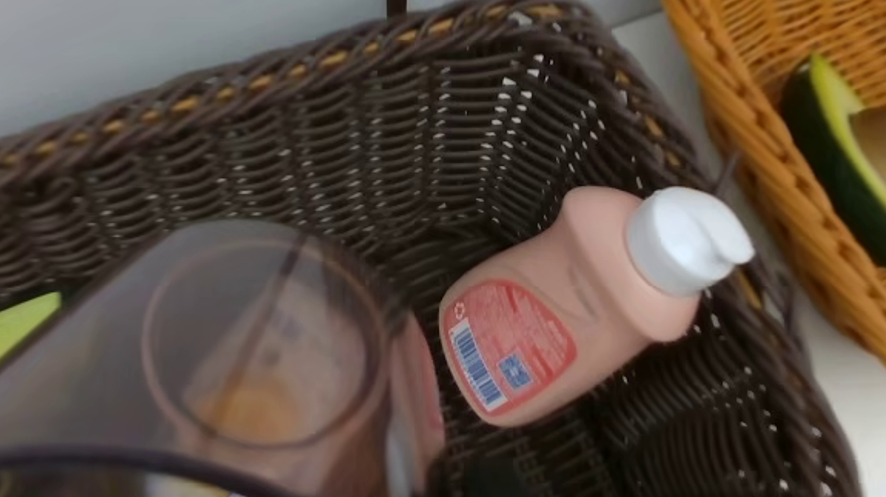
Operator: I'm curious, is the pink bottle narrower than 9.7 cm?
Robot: yes
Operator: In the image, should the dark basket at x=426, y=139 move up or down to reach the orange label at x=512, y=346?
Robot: down
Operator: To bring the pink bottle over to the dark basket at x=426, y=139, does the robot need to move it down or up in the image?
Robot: up
